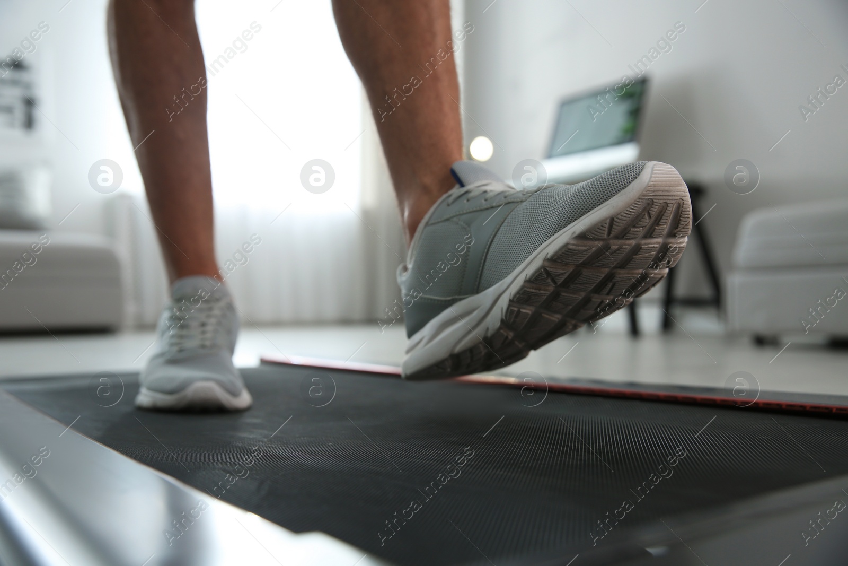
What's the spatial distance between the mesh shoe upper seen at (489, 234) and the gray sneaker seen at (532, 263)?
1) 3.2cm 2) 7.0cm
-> 2)
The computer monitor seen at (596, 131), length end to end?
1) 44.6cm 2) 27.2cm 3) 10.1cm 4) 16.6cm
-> 1)
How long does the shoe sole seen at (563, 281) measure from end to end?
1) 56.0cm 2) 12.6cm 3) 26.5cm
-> 3)
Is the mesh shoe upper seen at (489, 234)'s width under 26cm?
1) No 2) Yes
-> 2)
